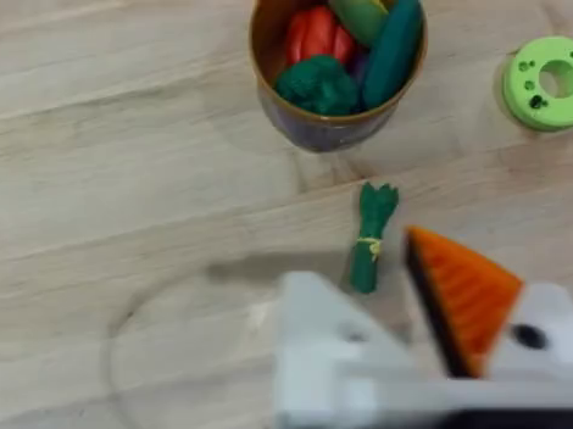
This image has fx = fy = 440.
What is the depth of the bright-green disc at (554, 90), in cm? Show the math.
True span ≈ 8.9 cm
Edge pixels: (554, 37), (554, 129)
Span in pixels = 129 − 37 = 92 px
Depth = focal length × true span / span in pixels = 440 × 8.9 / 92 = 42.6 cm
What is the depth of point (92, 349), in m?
0.403
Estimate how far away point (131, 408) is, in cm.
39.6
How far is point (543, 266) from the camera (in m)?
0.408
